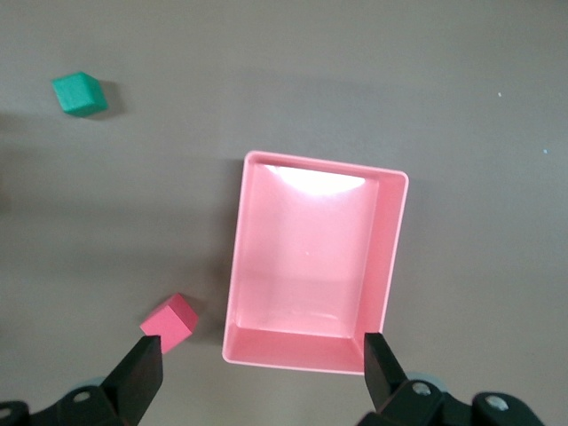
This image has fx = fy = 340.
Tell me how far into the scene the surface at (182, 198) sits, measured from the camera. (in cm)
58.3 cm
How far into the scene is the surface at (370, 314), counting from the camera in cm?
56.9 cm
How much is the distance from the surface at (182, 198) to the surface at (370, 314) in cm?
37.1 cm
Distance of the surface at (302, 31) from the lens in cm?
55.7 cm
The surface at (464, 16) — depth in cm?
56.8 cm
